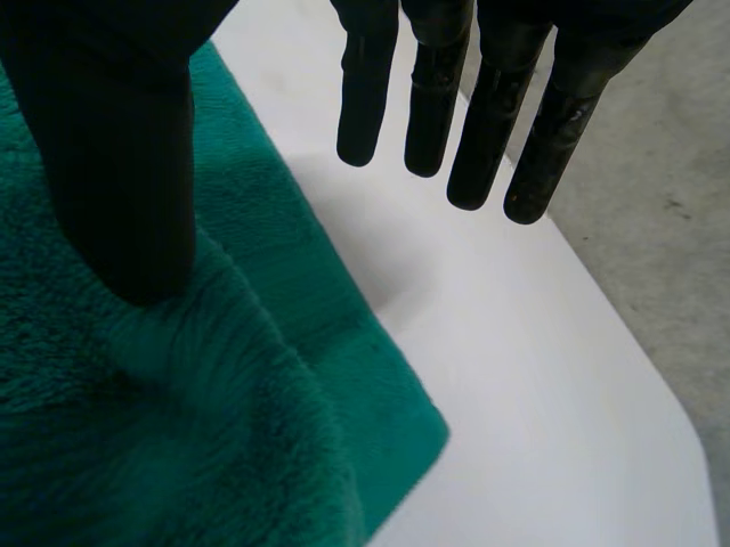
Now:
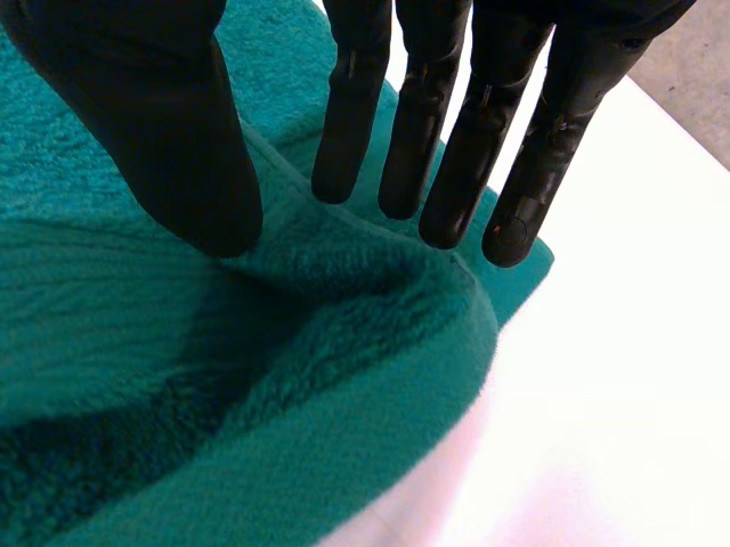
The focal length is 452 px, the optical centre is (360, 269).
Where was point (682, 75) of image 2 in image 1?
[595, 230]
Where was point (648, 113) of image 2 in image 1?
[563, 258]
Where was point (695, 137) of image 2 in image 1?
[600, 286]
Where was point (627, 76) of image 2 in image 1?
[550, 219]
